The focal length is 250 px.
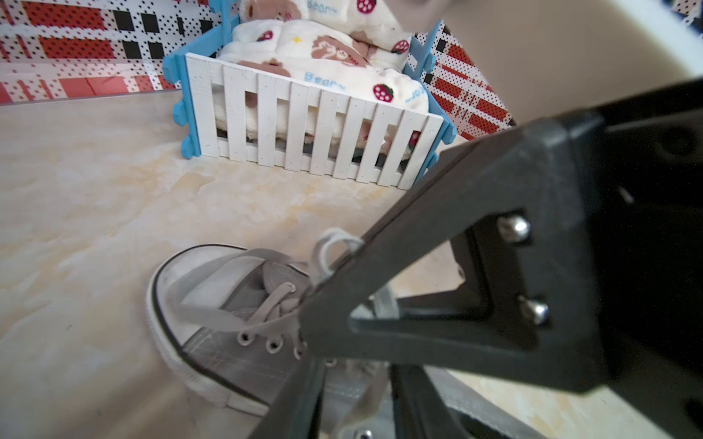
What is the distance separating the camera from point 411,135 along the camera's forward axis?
0.999 feet

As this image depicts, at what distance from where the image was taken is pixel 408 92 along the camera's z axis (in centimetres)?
33.0

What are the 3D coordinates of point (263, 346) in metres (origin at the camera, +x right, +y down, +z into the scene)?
(-0.051, 0.067, 0.137)

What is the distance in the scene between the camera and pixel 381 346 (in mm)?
71

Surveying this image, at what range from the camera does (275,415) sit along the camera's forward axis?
0.062 m

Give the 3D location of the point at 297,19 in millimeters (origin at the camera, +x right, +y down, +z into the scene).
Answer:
(-92, -293, 391)

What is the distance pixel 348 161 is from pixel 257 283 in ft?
0.648

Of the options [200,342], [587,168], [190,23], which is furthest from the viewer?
[190,23]

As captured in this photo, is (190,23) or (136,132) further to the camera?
(190,23)

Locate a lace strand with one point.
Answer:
(367,391)

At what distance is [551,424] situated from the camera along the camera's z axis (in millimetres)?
187

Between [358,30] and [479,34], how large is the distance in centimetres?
40.8

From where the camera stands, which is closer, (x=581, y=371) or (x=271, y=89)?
(x=581, y=371)

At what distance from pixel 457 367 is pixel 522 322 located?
0.021 meters

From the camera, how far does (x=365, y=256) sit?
0.066m

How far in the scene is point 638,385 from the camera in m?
0.059

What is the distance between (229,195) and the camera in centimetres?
25.9
